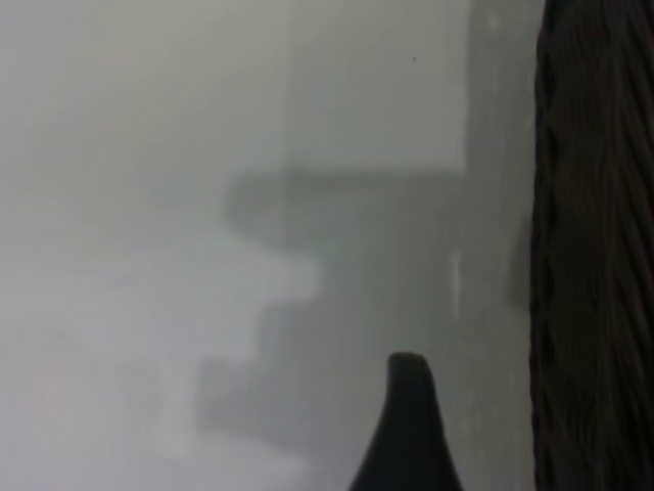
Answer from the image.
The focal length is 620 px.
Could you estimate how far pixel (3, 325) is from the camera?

Looks like 24.6 cm.

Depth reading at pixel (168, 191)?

I'd estimate 24.7 cm.

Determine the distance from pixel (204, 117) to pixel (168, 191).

About 3.3 cm apart.

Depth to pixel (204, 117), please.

24.8 cm from the camera.

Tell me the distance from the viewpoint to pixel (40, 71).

Maybe 25.0 cm.

